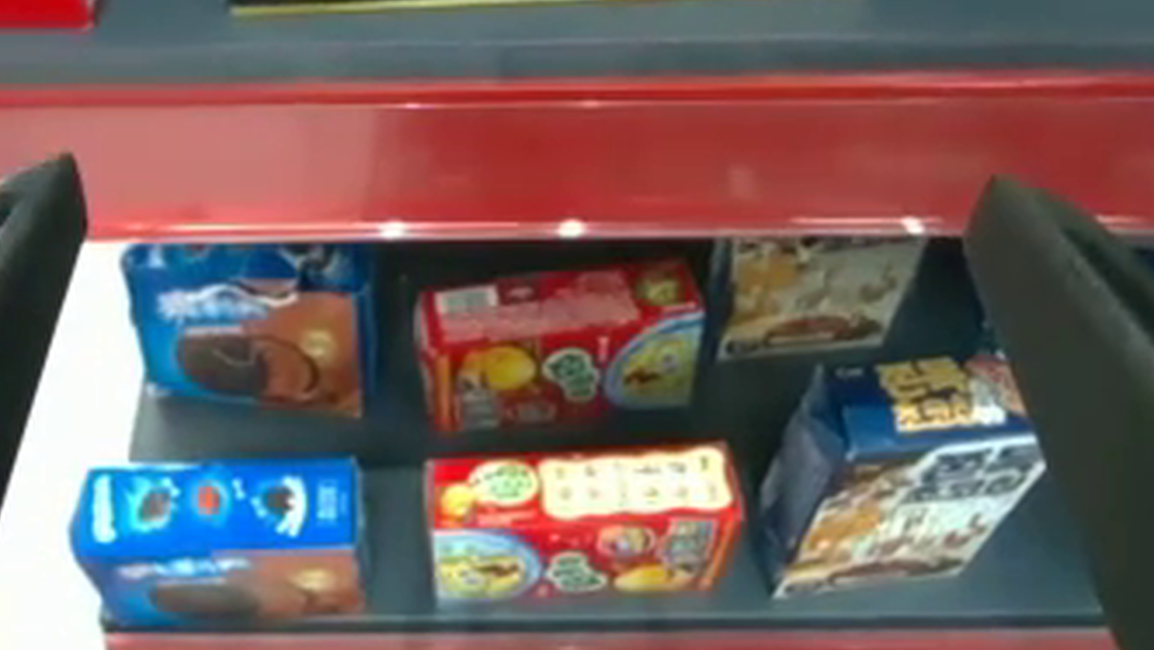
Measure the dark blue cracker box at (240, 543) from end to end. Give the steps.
Actual size ≈ 12.9 cm
Edges: (75, 550), (359, 539)
Apparent size = √((359 - 75)² + (550 - 539)²) = 284 px
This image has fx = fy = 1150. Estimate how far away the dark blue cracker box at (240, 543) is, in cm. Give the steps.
Distance = focal length · actual size / apparent size = 1150 · 12.9 / 284 = 52.2 cm
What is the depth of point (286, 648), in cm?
57.0
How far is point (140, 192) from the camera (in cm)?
27.9
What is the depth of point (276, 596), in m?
0.546
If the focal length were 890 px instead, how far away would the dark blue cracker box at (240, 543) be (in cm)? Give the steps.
Distance = focal length · actual size / apparent size = 890 · 12.9 / 284 = 40.4 cm
